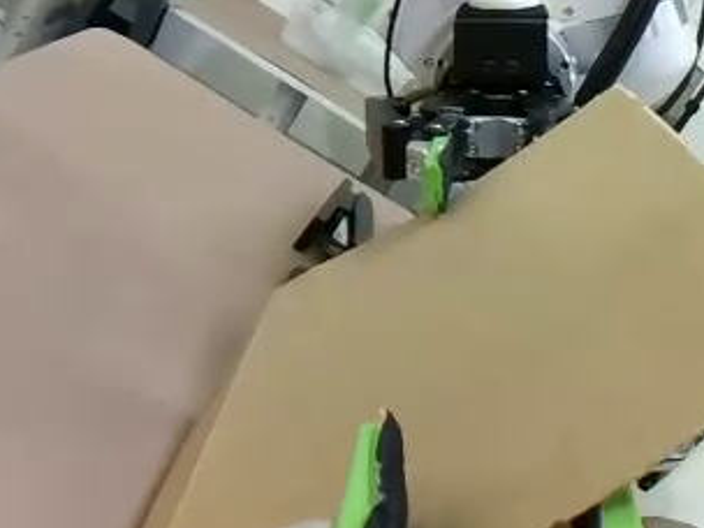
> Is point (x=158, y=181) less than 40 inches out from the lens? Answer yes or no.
yes
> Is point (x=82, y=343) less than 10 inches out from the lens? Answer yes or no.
no
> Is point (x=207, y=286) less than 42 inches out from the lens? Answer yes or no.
yes
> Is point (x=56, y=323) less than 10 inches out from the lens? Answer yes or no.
no
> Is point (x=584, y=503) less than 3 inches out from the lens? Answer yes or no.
no
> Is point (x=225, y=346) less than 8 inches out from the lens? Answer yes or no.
no
